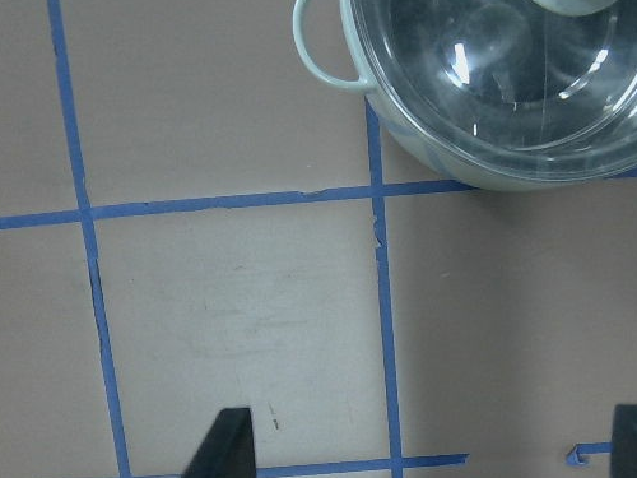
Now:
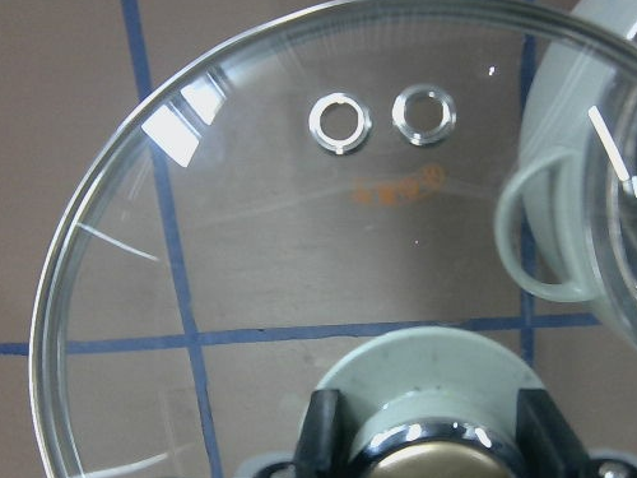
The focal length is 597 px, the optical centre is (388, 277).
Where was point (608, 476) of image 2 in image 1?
on the gripper
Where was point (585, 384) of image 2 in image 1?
[436, 248]
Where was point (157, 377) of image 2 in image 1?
[53, 252]
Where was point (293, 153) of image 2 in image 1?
[170, 42]
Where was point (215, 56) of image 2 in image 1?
out of view
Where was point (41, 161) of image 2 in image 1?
out of view
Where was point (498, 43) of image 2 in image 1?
out of view
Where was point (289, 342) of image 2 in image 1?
[171, 214]
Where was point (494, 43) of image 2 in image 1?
out of view
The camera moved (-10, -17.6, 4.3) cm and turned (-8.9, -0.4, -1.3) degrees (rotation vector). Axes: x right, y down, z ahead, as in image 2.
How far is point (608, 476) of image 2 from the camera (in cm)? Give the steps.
In image 1: it moves with the camera, so can't triangulate
Estimated depth ≈ 10.8 cm
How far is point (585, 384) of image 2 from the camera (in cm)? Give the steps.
In image 1: (436, 248)
Lens distortion: small
With the camera's turn undone = (436, 248) rotated by (8.9, 0.4, 1.3) degrees = (443, 155)
Disparity in y = 155 - 384 = -229 px
Pixels from centre = 155 - 277 = -122 px
Depth = (focal length * move down - pixels from centre * move ahead) / disparity = (597 * (-17.6) - (-122) * 4.3) / (-229) = (-10507.2 - (-524.6)) / (-229) = -9982.6 / (-229) = 43.6 cm
